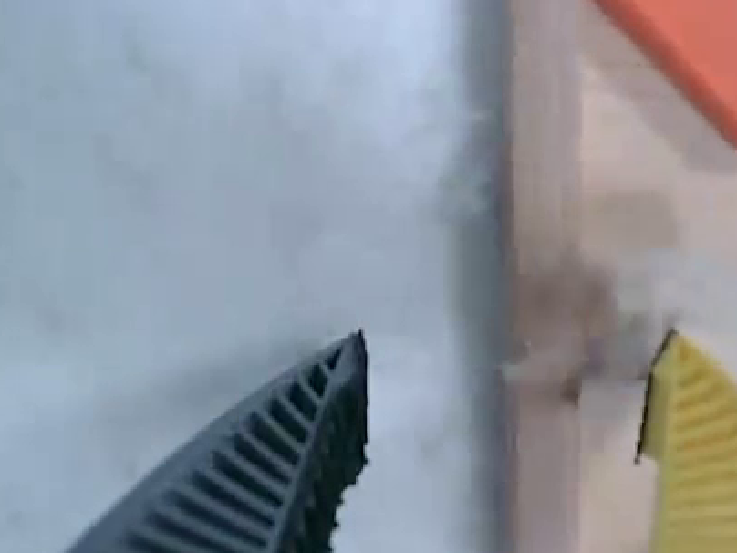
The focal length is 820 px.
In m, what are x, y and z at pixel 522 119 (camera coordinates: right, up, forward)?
(0.022, 0.023, 0.116)

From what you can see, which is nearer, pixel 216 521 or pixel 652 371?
pixel 216 521

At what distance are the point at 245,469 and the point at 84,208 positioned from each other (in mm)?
52

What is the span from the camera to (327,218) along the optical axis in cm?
12.5

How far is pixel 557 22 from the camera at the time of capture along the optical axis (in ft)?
0.374

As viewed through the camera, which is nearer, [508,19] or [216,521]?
[216,521]

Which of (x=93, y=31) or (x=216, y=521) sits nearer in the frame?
(x=216, y=521)

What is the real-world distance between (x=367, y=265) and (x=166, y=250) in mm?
31

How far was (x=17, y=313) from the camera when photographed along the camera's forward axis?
13.1 centimetres

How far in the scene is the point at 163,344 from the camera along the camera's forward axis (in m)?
0.130

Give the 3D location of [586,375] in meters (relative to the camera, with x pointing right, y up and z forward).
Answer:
(0.034, -0.015, 0.127)

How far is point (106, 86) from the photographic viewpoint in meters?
0.123

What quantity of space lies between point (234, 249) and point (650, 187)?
64 mm

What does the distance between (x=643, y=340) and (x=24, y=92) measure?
0.100 m

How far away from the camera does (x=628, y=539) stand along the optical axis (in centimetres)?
13.3

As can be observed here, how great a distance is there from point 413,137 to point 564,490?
0.059 meters

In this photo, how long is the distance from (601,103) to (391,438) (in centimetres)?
6.1

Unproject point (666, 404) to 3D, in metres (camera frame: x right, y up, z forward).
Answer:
(0.038, -0.016, 0.105)

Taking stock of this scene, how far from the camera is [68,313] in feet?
0.427

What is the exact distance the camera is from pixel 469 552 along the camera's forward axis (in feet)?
0.444

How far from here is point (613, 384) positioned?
0.128m
